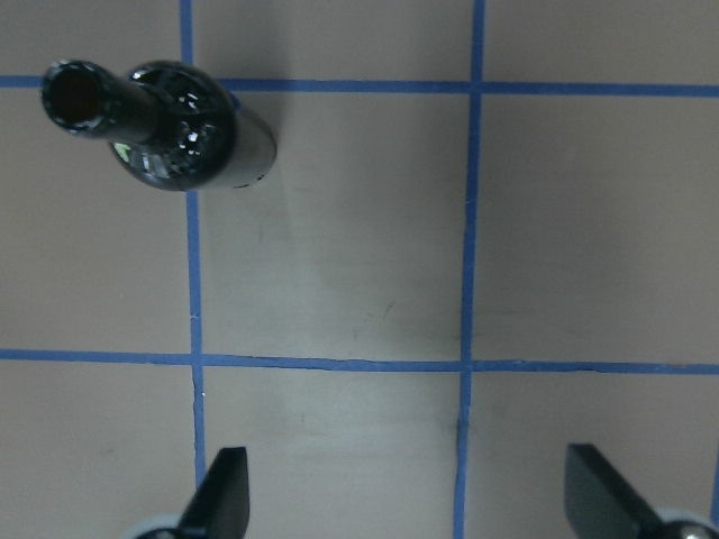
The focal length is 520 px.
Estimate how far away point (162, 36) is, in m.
0.426
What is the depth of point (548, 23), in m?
0.423
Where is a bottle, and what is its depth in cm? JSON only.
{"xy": [175, 128], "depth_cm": 25.4}
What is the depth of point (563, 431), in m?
0.474
